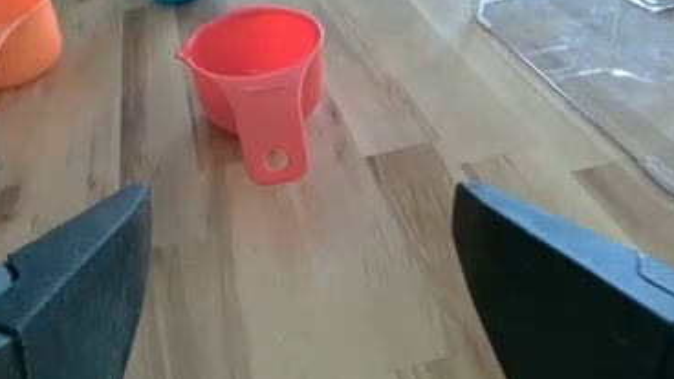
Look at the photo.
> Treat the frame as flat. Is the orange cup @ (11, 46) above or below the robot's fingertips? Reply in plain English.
The orange cup @ (11, 46) appears above the robot's fingertips in the frame.
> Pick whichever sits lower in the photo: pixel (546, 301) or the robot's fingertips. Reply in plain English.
In the photo, pixel (546, 301) appears lower than the robot's fingertips.
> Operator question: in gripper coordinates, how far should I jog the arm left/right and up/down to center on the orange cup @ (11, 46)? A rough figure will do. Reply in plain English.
Move the gripper 7 in to the left and 2 in down.
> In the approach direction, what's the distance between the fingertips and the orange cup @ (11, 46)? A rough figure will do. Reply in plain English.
Approximately 12 in.
